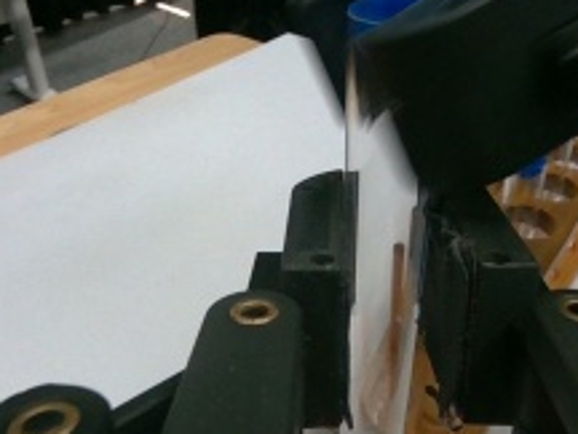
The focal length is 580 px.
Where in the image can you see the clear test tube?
(378,322)

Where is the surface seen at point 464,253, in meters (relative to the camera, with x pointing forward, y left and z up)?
(0.074, -0.023, -0.005)

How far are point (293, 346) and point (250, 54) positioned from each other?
0.533m

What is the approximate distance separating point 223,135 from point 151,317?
183mm

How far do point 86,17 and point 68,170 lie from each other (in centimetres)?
217.2

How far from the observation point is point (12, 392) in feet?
0.888

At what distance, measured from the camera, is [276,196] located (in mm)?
384

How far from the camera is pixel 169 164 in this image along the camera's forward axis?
41.6 cm

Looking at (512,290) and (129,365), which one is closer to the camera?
(512,290)

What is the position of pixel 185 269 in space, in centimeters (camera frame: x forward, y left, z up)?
(33.2, 5.7, -2.9)

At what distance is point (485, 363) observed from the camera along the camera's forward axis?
7.5 centimetres

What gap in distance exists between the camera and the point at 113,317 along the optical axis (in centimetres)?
30.4

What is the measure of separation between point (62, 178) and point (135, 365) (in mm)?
175

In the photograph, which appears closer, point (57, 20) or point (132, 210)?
point (132, 210)

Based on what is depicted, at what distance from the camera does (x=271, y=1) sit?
1.394 metres

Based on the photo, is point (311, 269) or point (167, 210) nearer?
point (311, 269)

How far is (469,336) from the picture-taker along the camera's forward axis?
0.243 feet

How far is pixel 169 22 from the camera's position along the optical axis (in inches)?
92.10
